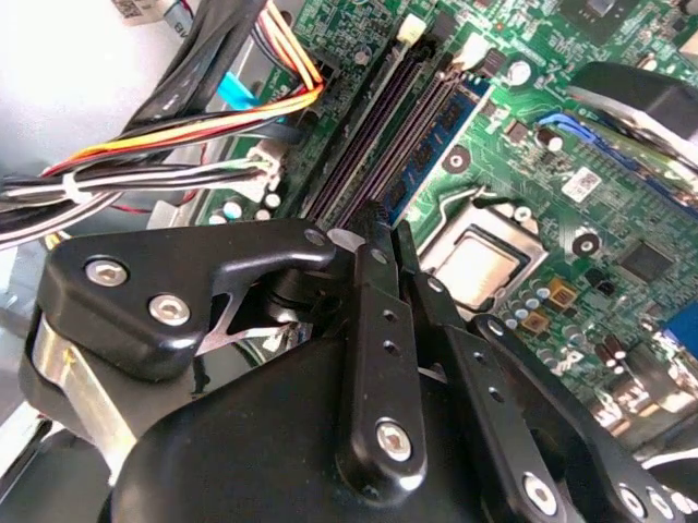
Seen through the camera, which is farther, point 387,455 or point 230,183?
point 230,183

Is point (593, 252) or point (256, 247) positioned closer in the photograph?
point (256, 247)

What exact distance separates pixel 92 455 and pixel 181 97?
21.4cm

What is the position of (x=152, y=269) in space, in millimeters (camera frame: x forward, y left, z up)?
(79, 36, -2)

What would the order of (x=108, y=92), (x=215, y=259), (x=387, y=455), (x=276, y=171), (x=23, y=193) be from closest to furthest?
(x=387, y=455), (x=215, y=259), (x=23, y=193), (x=276, y=171), (x=108, y=92)

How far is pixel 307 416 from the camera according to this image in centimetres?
7.1

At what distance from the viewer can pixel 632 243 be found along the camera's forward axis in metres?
0.195

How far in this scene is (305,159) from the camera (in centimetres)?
17.7

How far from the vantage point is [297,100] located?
0.135 meters

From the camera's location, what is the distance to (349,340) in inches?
3.49

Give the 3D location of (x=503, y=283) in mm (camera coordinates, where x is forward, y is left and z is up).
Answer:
(203, -73, -12)

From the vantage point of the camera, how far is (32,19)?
0.172 meters

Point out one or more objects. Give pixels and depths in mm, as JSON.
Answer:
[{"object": "processor", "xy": [481, 256], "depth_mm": 195}]

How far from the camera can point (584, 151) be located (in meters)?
0.175

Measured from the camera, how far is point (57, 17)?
17.1 centimetres

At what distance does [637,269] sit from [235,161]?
18.6 cm

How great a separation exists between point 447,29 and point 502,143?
0.054 metres

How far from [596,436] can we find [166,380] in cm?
8.8
